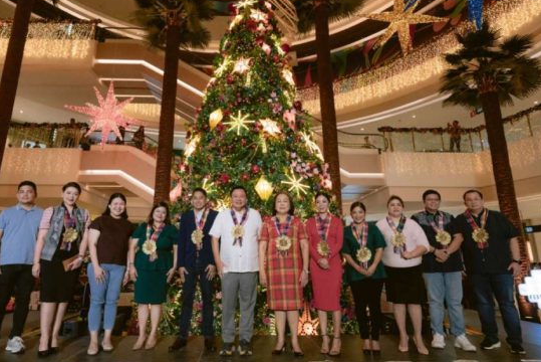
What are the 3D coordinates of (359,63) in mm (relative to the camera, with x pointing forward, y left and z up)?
(22478, -5735, 7592)

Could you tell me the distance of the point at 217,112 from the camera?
580cm

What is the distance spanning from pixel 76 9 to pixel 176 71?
12591mm

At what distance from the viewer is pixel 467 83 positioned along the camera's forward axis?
1047 cm

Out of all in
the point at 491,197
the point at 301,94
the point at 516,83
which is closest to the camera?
the point at 516,83

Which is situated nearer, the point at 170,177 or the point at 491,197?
the point at 170,177

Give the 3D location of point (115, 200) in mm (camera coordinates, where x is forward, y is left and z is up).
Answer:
(4118, 1889, -236)

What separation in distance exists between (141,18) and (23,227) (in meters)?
10.2

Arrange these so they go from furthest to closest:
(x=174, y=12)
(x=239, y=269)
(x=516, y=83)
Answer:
(x=174, y=12) > (x=516, y=83) > (x=239, y=269)

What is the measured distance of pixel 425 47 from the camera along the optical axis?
50.2 feet

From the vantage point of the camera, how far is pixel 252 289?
12.7 ft

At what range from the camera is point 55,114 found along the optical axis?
58.6ft

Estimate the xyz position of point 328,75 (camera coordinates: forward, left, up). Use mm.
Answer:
(10554, -1755, 3210)

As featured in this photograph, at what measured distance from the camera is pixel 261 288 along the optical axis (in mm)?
5065

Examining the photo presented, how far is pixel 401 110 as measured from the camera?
16661 mm

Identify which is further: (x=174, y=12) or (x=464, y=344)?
(x=174, y=12)

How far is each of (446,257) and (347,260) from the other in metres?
1.25

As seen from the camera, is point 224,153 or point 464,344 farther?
point 224,153

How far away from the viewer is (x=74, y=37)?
1313 centimetres

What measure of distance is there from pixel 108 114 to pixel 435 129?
508 inches

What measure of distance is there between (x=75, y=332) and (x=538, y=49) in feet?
49.2

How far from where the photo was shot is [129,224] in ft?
13.8

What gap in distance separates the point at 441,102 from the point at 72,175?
617 inches
